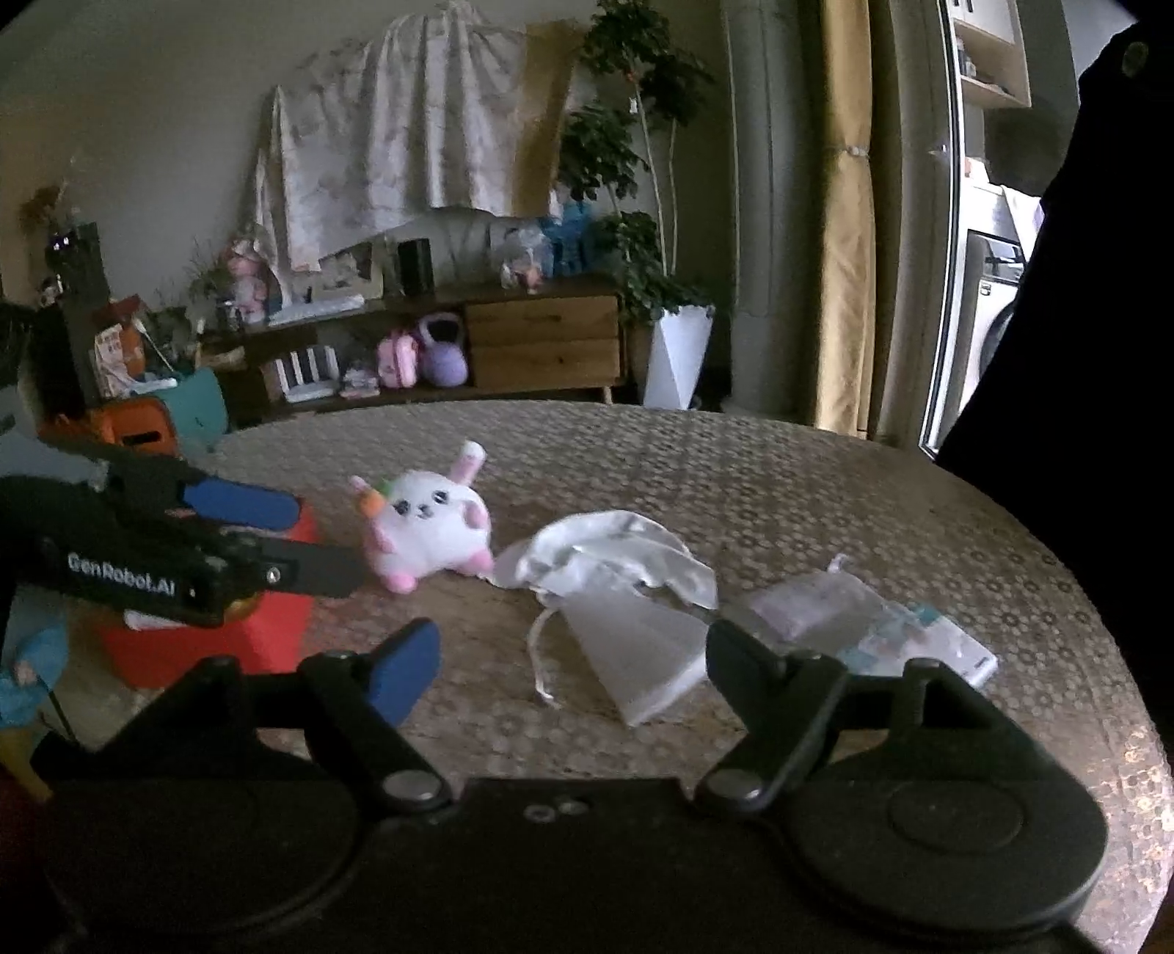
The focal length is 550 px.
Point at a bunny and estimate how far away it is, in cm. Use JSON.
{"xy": [425, 521], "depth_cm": 41.7}
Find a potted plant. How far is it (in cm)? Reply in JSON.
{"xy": [629, 44], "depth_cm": 125.5}
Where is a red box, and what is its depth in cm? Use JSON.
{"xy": [266, 641], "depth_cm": 33.9}
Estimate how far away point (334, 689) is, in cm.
7.8
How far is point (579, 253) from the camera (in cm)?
187.1
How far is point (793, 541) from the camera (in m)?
0.47
